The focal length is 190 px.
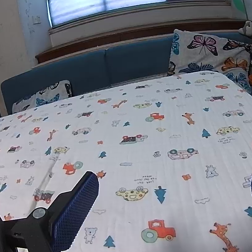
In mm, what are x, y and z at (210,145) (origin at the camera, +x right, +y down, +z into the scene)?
(154, 36, 328)

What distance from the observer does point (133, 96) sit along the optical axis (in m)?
0.586

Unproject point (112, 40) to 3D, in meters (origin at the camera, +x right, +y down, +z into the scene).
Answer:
(-0.148, -0.736, 1.549)

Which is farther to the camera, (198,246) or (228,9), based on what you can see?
(228,9)

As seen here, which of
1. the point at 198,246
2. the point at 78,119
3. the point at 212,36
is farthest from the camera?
the point at 212,36

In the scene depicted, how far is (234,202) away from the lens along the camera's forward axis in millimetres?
219

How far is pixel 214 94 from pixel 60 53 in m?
1.548

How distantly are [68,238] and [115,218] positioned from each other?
0.199 metres

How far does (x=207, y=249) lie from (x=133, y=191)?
14.3cm

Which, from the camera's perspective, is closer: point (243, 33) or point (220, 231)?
point (220, 231)

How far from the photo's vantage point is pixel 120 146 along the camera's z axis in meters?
0.394

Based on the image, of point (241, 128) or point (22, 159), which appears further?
point (22, 159)

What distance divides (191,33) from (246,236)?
129.4 cm

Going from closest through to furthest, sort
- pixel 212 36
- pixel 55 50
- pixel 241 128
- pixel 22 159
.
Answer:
pixel 241 128 → pixel 22 159 → pixel 212 36 → pixel 55 50

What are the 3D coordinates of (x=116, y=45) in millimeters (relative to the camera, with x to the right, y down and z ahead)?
(-97, -613, 1385)

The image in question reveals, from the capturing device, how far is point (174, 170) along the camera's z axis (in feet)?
0.990

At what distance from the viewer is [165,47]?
1260 mm

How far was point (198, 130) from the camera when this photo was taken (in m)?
0.371

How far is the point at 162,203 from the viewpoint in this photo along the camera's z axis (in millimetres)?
255

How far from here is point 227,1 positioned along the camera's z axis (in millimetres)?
1597

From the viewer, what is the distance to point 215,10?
165.9 cm

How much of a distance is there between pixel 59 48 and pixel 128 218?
171.7cm

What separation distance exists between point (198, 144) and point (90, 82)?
3.969ft
